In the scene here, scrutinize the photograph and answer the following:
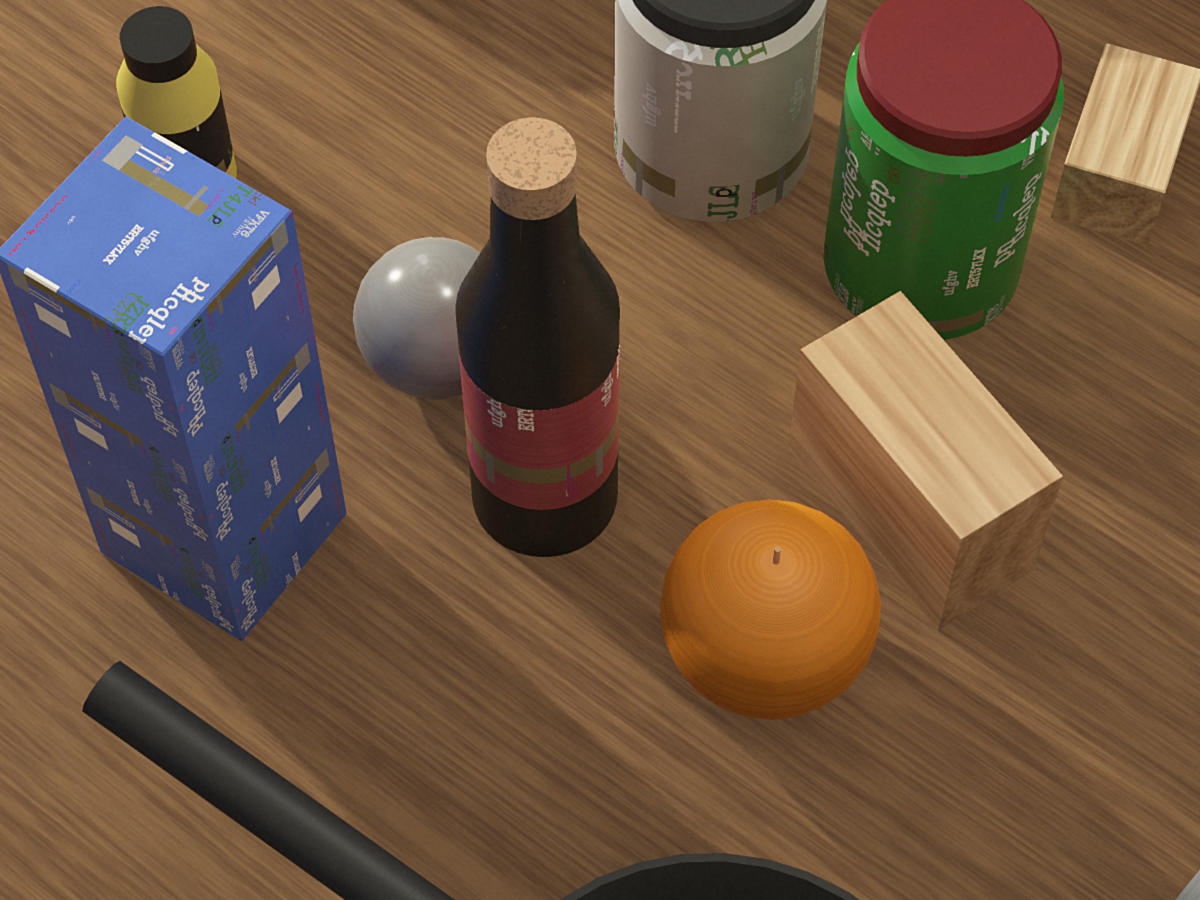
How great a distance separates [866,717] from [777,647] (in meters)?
0.078

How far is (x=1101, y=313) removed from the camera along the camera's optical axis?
3.595 feet

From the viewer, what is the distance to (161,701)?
87.3cm

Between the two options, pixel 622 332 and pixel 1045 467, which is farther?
pixel 622 332

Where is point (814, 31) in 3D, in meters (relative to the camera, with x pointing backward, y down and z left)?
(-1.035, -0.169, -0.087)

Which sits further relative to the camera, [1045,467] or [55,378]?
[1045,467]

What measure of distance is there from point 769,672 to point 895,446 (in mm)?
101

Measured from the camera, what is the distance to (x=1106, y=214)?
110.5 cm

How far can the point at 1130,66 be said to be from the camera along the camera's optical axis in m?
1.112

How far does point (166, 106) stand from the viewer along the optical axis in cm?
106.1

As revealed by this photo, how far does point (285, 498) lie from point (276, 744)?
0.097 m

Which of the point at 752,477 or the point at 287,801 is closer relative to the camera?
the point at 287,801

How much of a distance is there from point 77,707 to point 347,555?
123 mm

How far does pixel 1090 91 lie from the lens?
110.6cm

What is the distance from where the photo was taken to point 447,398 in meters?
1.075

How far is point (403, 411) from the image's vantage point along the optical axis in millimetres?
1071

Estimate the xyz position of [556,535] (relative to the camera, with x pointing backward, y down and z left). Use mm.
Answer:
(-1022, 34, 17)
